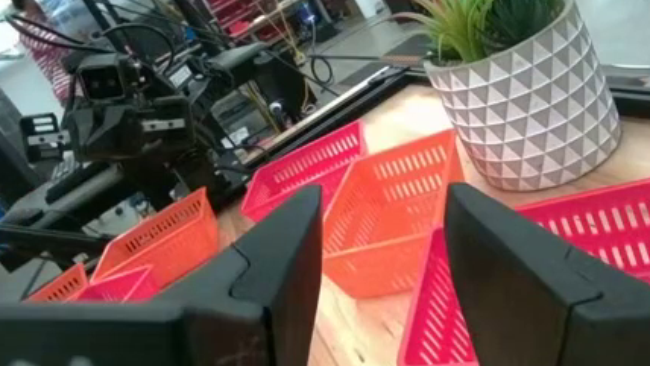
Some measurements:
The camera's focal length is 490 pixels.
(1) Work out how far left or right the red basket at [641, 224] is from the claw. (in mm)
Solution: 163 millimetres right.
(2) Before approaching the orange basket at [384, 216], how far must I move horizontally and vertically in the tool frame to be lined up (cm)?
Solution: 3.9 centimetres right / 20.1 centimetres down.
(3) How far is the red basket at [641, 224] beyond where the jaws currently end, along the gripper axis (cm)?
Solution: Approx. 14.2 centimetres.
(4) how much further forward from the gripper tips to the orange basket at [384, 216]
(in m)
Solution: Approx. 0.321 metres.
